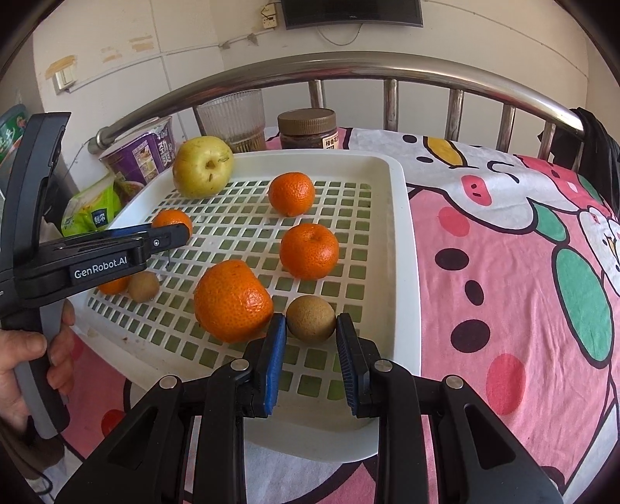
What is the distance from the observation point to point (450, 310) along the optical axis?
0.139 meters

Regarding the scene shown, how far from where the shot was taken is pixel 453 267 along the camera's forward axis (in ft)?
0.529

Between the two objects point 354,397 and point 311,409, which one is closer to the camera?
point 354,397

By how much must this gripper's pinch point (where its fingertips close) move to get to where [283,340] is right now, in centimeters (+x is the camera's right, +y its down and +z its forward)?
(-1.2, 0.1, -2.3)

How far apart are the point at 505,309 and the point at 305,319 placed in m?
0.149

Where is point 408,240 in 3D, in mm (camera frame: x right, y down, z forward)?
(62, -12, 138)

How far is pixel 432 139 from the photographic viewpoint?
32.4cm

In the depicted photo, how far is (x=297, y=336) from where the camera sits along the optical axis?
119mm

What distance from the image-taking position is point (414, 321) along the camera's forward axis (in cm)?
10.3

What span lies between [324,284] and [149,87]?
1213mm

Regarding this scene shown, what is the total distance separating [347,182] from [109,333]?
26.6 cm

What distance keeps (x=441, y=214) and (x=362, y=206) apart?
0.080m

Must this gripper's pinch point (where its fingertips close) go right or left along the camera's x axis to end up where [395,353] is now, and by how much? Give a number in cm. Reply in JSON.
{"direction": "right", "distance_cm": 3.8}

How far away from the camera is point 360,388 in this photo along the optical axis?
0.227ft

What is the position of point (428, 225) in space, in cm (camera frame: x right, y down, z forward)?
(10.8, -3.0, 19.3)

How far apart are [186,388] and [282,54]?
5.290 ft

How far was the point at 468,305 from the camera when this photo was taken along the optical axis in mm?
138

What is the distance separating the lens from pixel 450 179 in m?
0.232

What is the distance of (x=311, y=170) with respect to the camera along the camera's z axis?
0.242m

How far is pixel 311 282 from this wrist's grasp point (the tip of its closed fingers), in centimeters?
3.5

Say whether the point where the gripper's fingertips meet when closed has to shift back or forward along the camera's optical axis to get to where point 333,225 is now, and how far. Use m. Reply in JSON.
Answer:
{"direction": "forward", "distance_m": 0.062}

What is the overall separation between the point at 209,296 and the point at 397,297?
0.094 metres

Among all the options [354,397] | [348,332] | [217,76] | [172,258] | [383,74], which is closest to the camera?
[354,397]

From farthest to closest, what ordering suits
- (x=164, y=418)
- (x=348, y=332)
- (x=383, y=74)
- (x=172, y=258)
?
(x=383, y=74)
(x=172, y=258)
(x=348, y=332)
(x=164, y=418)

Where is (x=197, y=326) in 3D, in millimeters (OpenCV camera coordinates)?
(-73, 44, 142)

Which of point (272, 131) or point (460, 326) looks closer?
point (460, 326)

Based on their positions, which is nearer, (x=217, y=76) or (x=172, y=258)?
(x=172, y=258)
